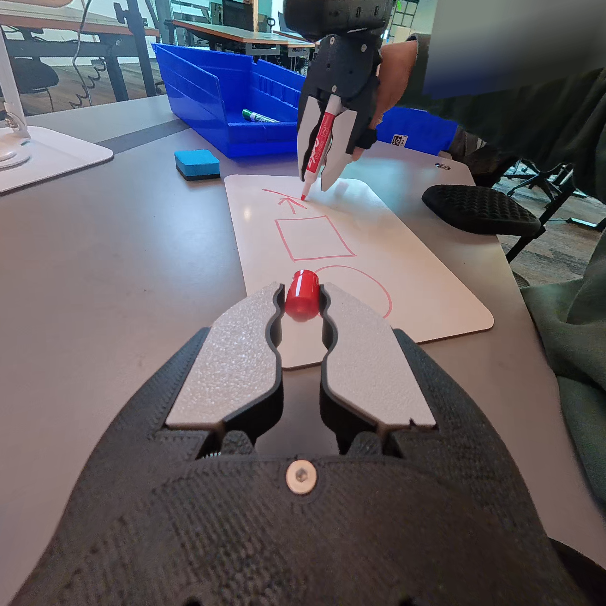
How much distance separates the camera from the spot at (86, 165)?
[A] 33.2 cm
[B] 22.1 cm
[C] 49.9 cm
A
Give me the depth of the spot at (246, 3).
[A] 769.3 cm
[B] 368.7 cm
B
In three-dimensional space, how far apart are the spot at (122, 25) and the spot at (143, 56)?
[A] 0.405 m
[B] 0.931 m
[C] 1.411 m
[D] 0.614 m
C
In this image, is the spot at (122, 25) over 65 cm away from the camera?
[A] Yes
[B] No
A
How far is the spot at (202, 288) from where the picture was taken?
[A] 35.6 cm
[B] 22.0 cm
B
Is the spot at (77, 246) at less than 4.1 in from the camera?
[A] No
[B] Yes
A
